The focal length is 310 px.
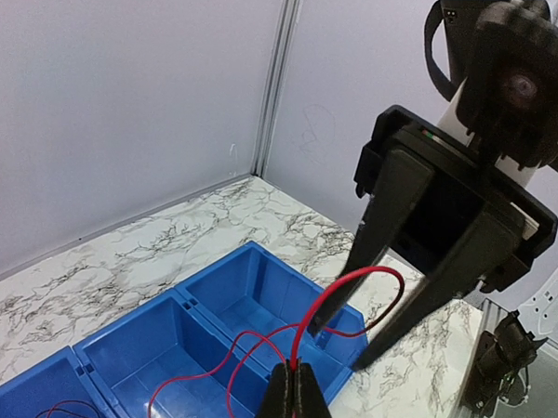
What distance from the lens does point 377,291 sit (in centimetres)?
59.2

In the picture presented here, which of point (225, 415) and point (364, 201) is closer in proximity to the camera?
point (225, 415)

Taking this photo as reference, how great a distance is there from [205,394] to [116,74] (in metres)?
0.54

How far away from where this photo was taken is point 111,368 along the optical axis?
323mm

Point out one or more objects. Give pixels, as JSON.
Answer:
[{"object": "red cable", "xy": [298, 335]}]

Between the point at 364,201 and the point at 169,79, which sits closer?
the point at 169,79

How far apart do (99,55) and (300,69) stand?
1.610ft

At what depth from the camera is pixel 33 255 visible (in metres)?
0.49

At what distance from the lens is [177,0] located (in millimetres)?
486

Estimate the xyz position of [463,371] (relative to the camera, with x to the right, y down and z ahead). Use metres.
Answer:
(0.328, 0.290, 0.442)

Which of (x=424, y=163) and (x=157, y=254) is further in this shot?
(x=157, y=254)

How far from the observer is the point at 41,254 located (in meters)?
0.51

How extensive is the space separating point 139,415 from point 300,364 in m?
0.37

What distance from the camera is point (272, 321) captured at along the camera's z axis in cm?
49.1

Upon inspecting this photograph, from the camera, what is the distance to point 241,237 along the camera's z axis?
2.181 feet

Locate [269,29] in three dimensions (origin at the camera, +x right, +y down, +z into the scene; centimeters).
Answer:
(-2.7, -44.9, 69.8)

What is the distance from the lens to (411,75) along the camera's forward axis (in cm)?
58.5

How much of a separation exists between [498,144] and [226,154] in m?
0.77
